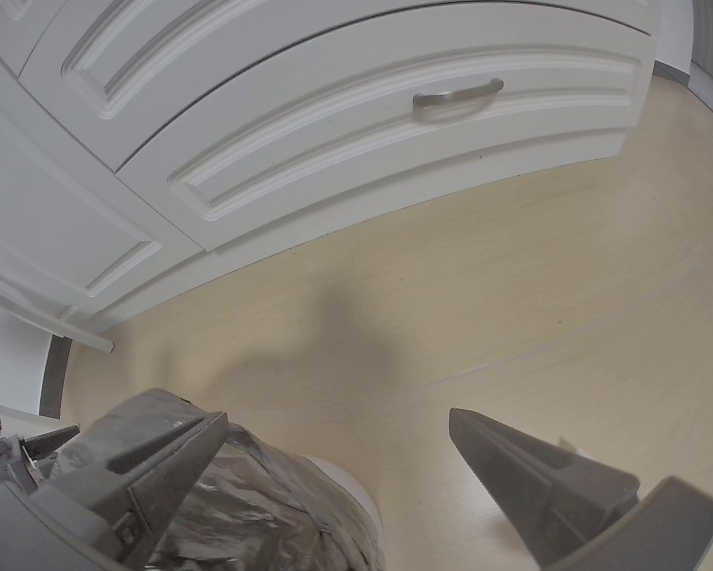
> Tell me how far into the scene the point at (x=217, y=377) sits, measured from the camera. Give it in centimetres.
about 33.1 cm
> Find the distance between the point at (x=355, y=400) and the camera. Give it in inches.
about 10.6 in
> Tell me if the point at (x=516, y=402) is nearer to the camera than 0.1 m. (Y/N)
N
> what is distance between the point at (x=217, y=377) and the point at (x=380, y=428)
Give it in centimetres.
about 26.4 cm
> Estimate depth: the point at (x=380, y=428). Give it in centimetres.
about 24.7 cm
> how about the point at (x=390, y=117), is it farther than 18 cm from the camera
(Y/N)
Y
